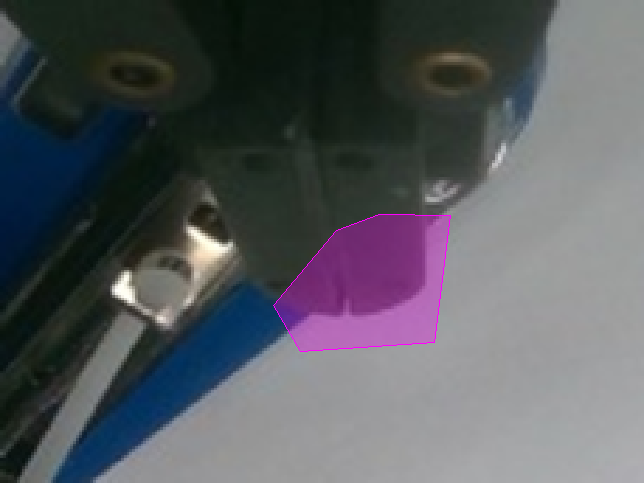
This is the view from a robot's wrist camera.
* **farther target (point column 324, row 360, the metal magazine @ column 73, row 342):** point column 324, row 360
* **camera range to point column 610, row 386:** 17.4 centimetres
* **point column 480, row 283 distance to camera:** 16.2 centimetres
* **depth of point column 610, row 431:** 18.2 centimetres
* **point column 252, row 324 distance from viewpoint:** 15.3 centimetres
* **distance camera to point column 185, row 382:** 16.6 centimetres
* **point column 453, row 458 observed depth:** 19.2 centimetres
